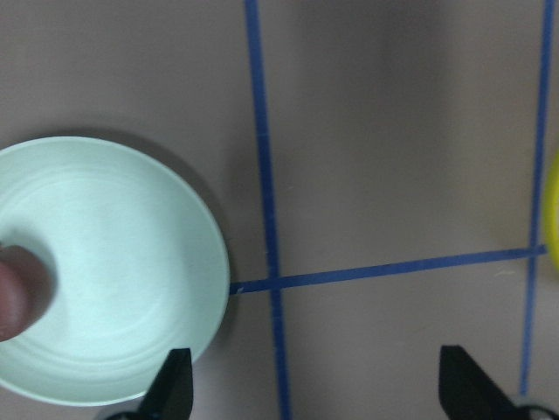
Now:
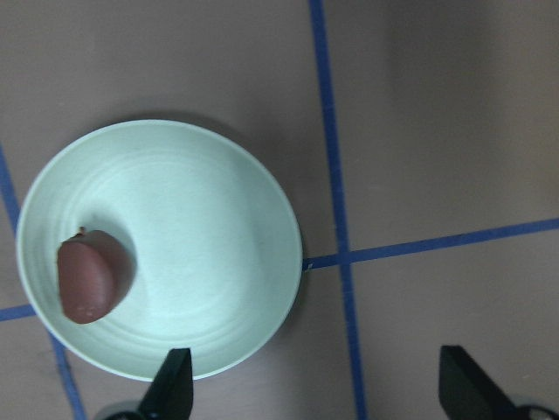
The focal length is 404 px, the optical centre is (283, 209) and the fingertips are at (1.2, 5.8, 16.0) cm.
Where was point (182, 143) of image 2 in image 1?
[111, 161]
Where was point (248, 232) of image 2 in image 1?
[177, 253]
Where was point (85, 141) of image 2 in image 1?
[7, 153]
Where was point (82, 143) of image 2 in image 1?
[4, 155]
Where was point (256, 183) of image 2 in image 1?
[185, 205]
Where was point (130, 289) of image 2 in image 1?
[49, 308]
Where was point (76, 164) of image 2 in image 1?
out of view
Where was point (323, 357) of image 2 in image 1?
[250, 382]
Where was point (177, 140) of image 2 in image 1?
[107, 158]
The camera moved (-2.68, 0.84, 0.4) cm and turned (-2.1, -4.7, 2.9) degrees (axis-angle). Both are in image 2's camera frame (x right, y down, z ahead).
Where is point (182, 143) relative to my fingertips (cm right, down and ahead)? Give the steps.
Match in image 1: (111, 161)
Lens distortion: small
Corrected for the turn = (111, 161) rotated by (2.1, 4.7, -2.9) degrees = (146, 155)
Disparity in x = 146 - 182 = -36 px
Pixels from centre = 146 - 283 = -137 px
Depth = (focal length × move right - pixels from centre × move ahead) / disparity = (404 × (-2.68) - (-137) × 0.4) / (-36) = (-1082.72 - (-54.8)) / (-36) = -1027.92 / (-36) = 28.6 cm
Right of the camera = (x - centre x) × depth / focal length = (182 - 283) × 28.6 / 404 = -7.2 cm
Down from the camera = (y - centre y) × depth / focal length = (143 - 209) × 28.6 / 404 = -4.7 cm
Offset = (right, down, depth) - fingertips = (-7.2, -4.7, 28.6) - (1.2, 5.8, 16.0) = (-8.4, -10.5, 12.6) cm
Between the fingers? no
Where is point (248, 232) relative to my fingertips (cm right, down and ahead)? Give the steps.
Match in image 1: (177, 253)
Lens distortion: small
Corrected for the turn = (177, 253) rotated by (2.1, 4.7, -2.9) degrees = (214, 242)
Disparity in x = 214 - 248 = -34 px
Pixels from centre = 214 - 283 = -69 px
Depth = (focal length × move right - pixels from centre × move ahead) / disparity = (404 × (-2.68) - (-69) × 0.4) / (-34) = (-1082.72 - (-27.6)) / (-34) = -1055.12 / (-34) = 31.0 cm
Right of the camera = (x - centre x) × depth / focal length = (248 - 283) × 31.0 / 404 = -2.7 cm
Down from the camera = (y - centre y) × depth / focal length = (232 - 209) × 31.0 / 404 = 1.8 cm
Offset = (right, down, depth) - fingertips = (-2.7, 1.8, 31.0) - (1.2, 5.8, 16.0) = (-3.9, -4.0, 15.0) cm
Between the fingers? no
